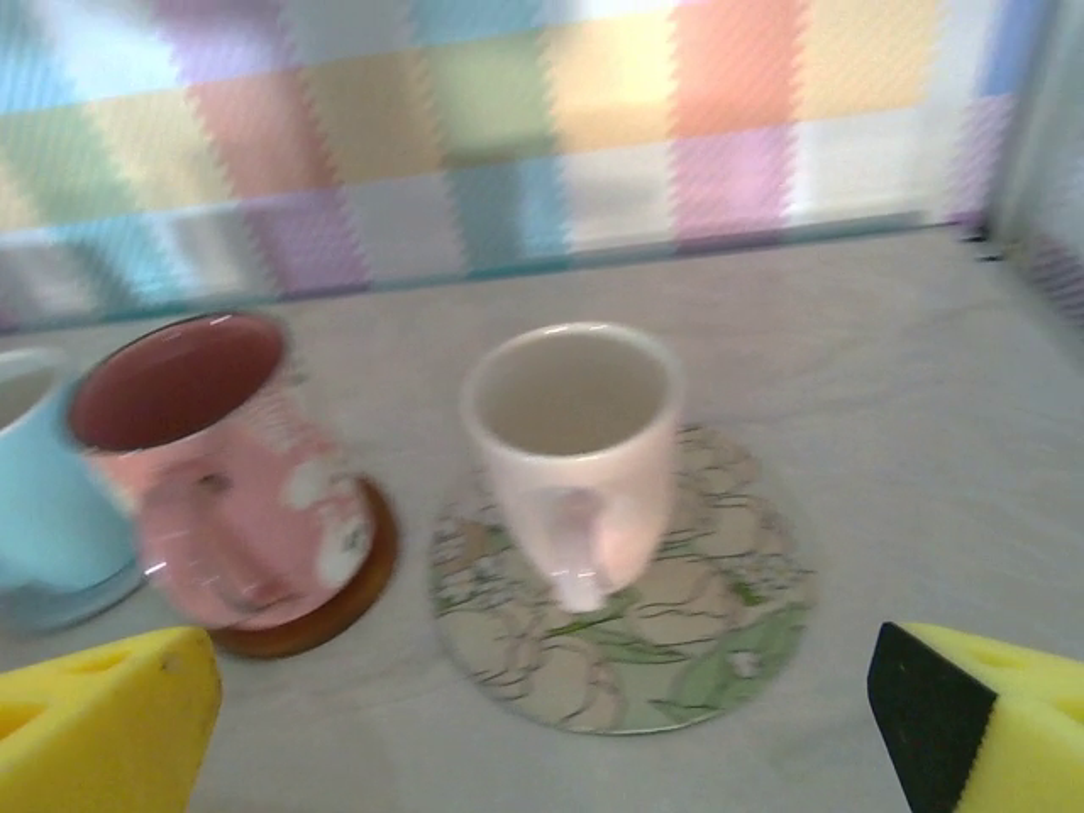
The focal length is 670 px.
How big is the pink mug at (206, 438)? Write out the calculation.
True size ≈ 13.8 cm
Edge pixels: (154, 333), (297, 619)
Apparent size = sqrt((297 - 154)^2 + (619 - 333)^2) = 320 px
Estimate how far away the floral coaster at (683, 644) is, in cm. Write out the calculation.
True size ≈ 16.2 cm
Edge pixels: (443, 634), (794, 551)
Apparent size = sqrt((794 - 443)^2 + (634 - 551)^2) = 361 px
Distance = focal length * true size / apparent size = 670 * 16.2 / 361 = 30.1 cm
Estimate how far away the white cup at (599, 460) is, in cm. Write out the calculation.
True size ≈ 11.1 cm
Edge pixels: (545, 329), (644, 570)
Apparent size = sqrt((644 - 545)^2 + (570 - 329)^2) = 261 px
Distance = focal length * true size / apparent size = 670 * 11.1 / 261 = 28.5 cm
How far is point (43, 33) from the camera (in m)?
0.467
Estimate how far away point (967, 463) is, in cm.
32.5
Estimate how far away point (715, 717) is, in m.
0.252
